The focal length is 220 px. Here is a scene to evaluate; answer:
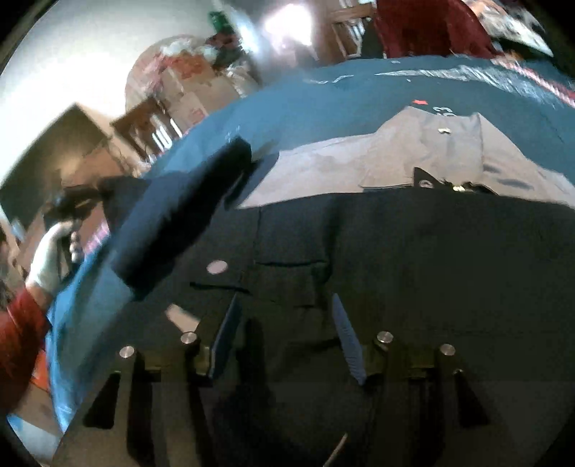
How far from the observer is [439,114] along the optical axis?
0.21m

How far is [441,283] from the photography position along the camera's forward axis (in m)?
0.09

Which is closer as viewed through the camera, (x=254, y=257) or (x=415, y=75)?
(x=254, y=257)

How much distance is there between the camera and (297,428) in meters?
0.07

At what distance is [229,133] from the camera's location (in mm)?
432

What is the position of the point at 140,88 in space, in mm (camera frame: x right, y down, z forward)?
(-1090, -1132, 1092)

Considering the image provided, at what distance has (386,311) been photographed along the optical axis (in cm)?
9.8

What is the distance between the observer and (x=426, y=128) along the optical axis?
7.38 inches

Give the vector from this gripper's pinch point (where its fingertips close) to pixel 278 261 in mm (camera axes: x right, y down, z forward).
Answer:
(-6, -22, 15)

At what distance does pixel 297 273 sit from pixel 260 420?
0.284 feet

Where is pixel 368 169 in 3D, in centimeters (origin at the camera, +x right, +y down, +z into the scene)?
(7.3, -6.2, 18.0)

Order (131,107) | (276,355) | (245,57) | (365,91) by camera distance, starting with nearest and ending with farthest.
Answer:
(276,355) < (365,91) < (131,107) < (245,57)

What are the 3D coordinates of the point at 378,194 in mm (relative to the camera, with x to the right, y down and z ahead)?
(67, -33, 150)

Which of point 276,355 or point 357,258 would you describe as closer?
point 276,355

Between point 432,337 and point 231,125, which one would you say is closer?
point 432,337

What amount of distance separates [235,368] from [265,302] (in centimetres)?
4.4

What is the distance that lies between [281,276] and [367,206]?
76 mm

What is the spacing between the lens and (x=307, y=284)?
0.413ft

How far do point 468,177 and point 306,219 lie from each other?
141mm

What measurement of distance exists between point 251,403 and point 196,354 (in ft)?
0.14

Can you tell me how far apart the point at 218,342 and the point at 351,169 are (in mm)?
178

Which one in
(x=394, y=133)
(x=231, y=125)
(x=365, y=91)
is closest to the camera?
(x=394, y=133)

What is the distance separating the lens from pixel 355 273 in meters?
0.12

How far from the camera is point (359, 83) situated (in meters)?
0.40

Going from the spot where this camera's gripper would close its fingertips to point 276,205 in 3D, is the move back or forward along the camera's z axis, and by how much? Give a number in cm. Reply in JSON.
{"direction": "forward", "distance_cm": 5.6}

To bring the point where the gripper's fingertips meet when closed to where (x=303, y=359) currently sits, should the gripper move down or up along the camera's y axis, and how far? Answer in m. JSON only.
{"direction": "down", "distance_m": 0.021}

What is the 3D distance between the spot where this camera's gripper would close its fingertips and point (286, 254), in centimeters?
3.2
